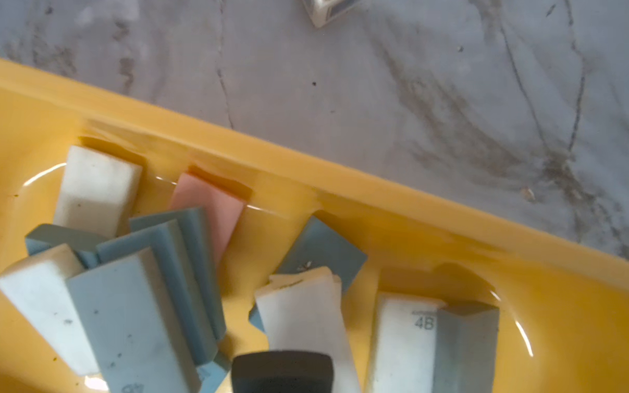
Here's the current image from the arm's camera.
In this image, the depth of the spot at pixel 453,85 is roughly 14 cm.
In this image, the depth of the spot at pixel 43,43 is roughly 13 cm.
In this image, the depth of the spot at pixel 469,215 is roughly 8 cm.
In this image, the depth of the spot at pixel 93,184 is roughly 12 cm.
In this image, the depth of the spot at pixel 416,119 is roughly 14 cm.
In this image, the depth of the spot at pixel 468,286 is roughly 14 cm.
